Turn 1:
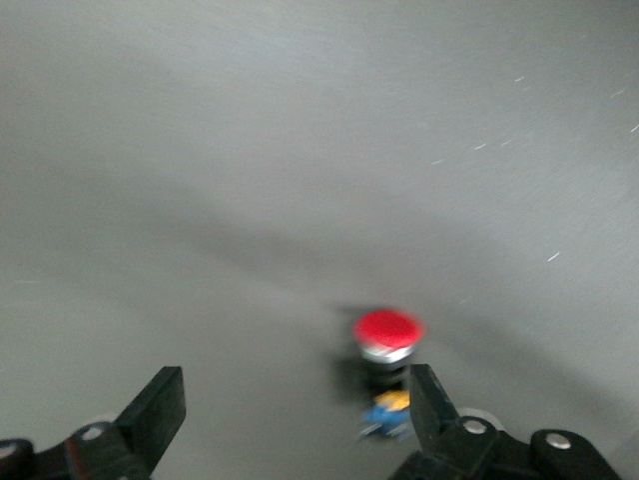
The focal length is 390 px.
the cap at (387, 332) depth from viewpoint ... 23 centimeters
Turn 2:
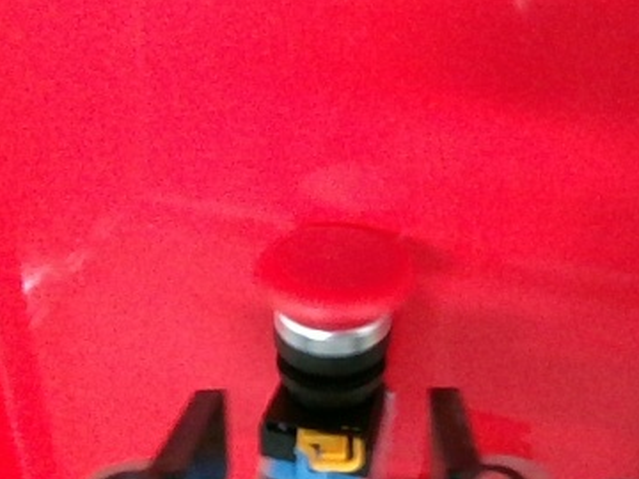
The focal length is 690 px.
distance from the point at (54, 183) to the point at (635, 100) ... 15 centimeters
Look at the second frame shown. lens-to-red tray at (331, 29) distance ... 15 centimeters
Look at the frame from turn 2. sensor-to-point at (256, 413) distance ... 22 centimeters
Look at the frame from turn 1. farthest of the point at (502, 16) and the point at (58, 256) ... the point at (58, 256)
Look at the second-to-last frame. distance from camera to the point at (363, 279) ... 25 centimeters
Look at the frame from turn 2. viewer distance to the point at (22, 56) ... 17 centimeters
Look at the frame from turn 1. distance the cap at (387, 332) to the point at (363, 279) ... 4 centimeters
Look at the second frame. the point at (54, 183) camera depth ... 19 centimeters
